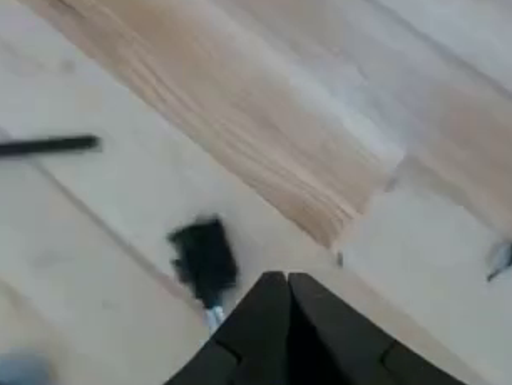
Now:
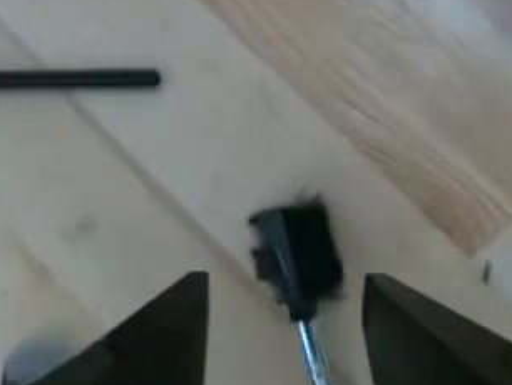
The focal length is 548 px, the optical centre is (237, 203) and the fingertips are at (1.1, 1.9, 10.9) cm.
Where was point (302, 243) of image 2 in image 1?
[207, 251]
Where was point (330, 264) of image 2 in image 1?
[229, 264]
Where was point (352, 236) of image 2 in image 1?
[242, 242]
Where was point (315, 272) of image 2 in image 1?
[218, 271]
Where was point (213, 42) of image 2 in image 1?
[134, 113]
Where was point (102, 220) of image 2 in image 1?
[60, 252]
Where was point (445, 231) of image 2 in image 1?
[308, 232]
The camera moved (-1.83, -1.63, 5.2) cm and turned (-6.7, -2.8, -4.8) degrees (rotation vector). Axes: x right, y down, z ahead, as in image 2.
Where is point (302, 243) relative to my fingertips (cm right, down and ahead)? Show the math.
In image 1: (207, 251)
Lens distortion: small
Corrected for the turn = (207, 251) rotated by (6.7, 2.8, 4.8) degrees = (233, 185)
Disparity in x = 233 - 302 = -69 px
Pixels from centre = 233 - 237 = -4 px
Depth = (focal length * move right - pixels from centre * move ahead) / disparity = (548 * (-1.83) - (-4) * 5.2) / (-69) = (-1002.84 - (-20.8)) / (-69) = -982.04 / (-69) = 14.2 cm
Right of the camera = (x - centre x) * depth / focal length = (302 - 237) * 14.2 / 548 = 1.7 cm
Down from the camera = (y - centre y) * depth / focal length = (243 - 203) * 14.2 / 548 = 1.0 cm
From the fingertips = (right, down, depth) - fingertips = (1.7, 1.0, 14.2) - (1.1, 1.9, 10.9) = (0.6, -0.9, 3.3) cm
Would the fingertips close on that exact spot? no
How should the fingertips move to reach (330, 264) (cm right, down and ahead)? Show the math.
In image 1: (229, 264)
Lens distortion: small
Corrected for the turn = (229, 264) rotated by (6.7, 2.8, 4.8) degrees = (253, 200)
Disparity in x = 253 - 330 = -77 px
Pixels from centre = 253 - 237 = 16 px
Depth = (focal length * move right - pixels from centre * move ahead) / disparity = (548 * (-1.83) - 16 * 5.2) / (-77) = (-1002.84 - 83.2) / (-77) = -1086.04 / (-77) = 14.1 cm
Right of the camera = (x - centre x) * depth / focal length = (330 - 237) * 14.1 / 548 = 2.4 cm
Down from the camera = (y - centre y) * depth / focal length = (264 - 203) * 14.1 / 548 = 1.6 cm
From the fingertips = (right, down, depth) - fingertips = (2.4, 1.6, 14.1) - (1.1, 1.9, 10.9) = (1.3, -0.3, 3.2) cm
Would the fingertips close on that exact spot? no
